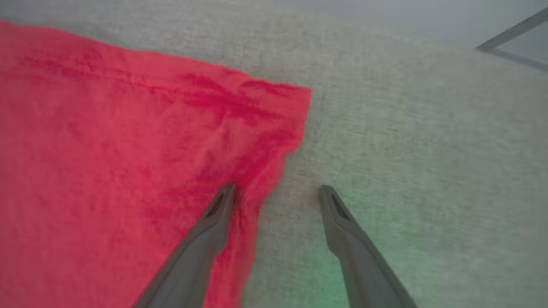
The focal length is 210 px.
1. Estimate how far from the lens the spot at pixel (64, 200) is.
11.6 cm
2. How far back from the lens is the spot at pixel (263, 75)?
13.1 cm
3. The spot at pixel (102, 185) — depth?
11.8 cm
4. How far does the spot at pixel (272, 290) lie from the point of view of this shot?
11.7 cm
